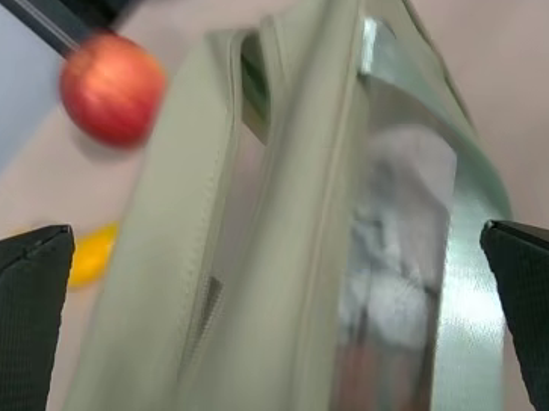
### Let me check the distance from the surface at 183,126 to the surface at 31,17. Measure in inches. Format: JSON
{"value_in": 23.9}

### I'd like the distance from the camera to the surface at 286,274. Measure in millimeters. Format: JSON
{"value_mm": 153}

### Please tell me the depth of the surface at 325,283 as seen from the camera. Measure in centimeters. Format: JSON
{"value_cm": 15.5}

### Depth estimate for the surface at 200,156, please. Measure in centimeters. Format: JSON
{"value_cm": 19.7}

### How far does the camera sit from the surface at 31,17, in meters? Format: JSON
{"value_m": 0.712}

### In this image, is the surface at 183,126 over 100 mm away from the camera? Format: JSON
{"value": true}

